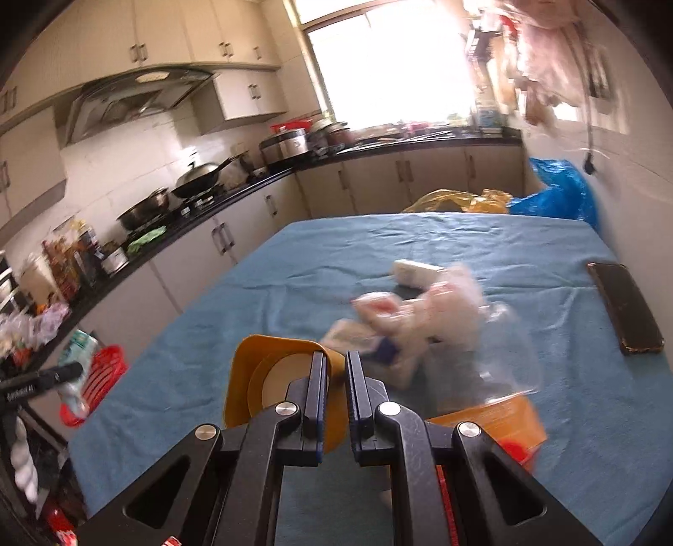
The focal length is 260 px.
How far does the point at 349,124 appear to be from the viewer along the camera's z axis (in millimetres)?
1902

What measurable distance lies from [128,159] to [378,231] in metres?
1.58

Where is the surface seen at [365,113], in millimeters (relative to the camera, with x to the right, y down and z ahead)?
(241, -1320, 1827)

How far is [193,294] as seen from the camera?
3.364ft

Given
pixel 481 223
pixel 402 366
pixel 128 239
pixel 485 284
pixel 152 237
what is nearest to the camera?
pixel 402 366

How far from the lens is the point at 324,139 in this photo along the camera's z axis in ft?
6.06

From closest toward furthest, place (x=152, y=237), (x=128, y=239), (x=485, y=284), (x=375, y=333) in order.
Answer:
(x=375, y=333) < (x=485, y=284) < (x=152, y=237) < (x=128, y=239)

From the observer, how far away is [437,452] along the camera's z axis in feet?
0.20

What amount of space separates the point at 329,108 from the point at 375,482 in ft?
7.74

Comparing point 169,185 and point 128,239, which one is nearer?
point 128,239

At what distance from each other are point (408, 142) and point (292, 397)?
4.984 feet

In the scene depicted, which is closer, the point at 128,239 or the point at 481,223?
the point at 481,223

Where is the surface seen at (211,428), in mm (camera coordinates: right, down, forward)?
(-38, 47, 62)

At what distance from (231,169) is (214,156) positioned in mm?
248

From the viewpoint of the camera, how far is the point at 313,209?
5.914 feet

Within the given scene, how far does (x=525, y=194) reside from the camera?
3.736 feet

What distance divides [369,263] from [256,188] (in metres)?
1.21

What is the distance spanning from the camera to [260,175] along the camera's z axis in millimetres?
1688

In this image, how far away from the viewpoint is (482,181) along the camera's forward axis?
4.036ft

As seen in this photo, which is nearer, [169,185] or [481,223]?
[481,223]

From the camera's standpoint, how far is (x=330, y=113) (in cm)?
191.6

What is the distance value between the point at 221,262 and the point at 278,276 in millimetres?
878

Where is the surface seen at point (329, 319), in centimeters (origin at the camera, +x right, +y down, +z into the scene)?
(-0.9, 5.5, 30.0)
